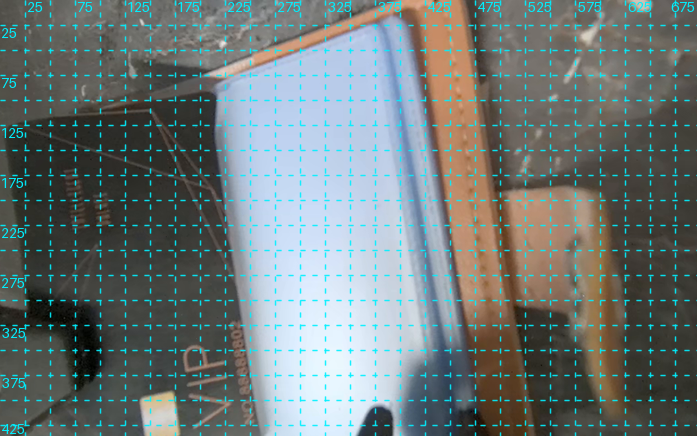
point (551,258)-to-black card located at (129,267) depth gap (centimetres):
4.6
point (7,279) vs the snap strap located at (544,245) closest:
snap strap located at (544,245)
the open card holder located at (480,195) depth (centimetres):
9.2
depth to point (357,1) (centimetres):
10.6
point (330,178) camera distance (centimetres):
10.9
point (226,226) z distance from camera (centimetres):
12.9
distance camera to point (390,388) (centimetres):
10.5
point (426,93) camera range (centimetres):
9.5
